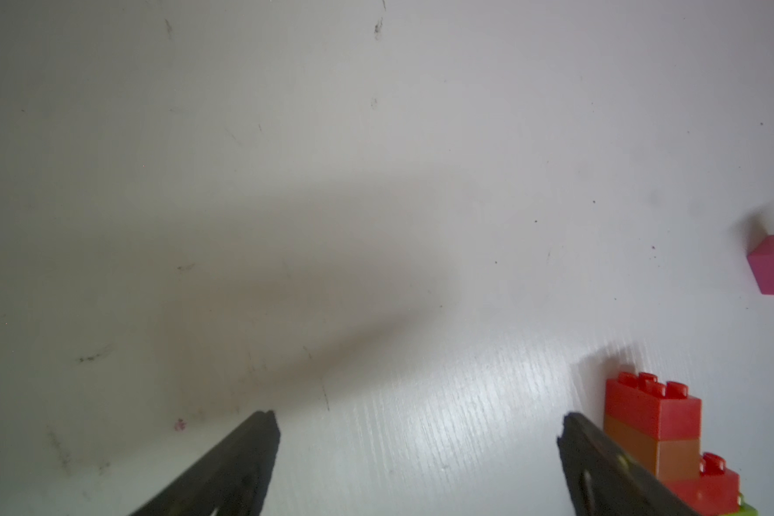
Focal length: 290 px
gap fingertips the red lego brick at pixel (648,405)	13.9 cm
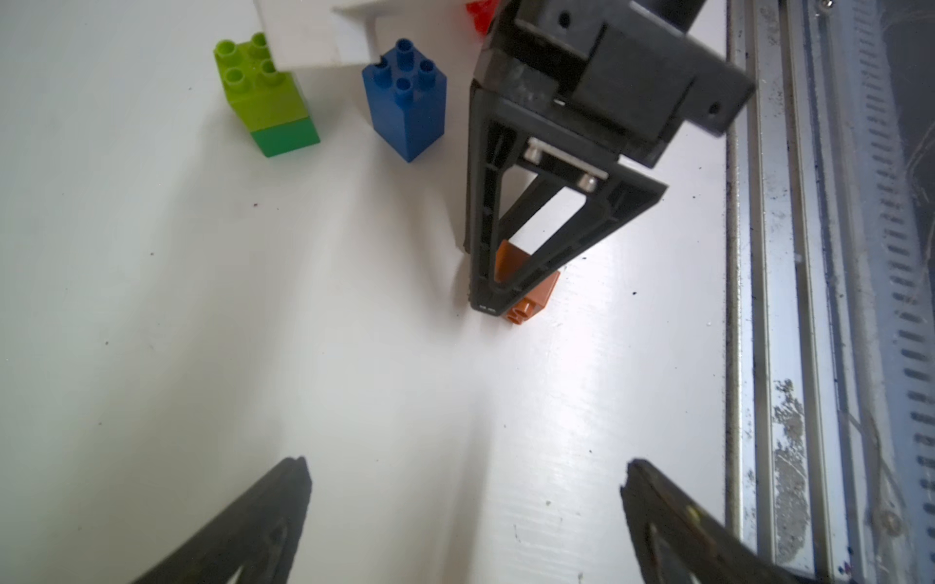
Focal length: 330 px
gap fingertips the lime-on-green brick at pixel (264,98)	18.0 cm
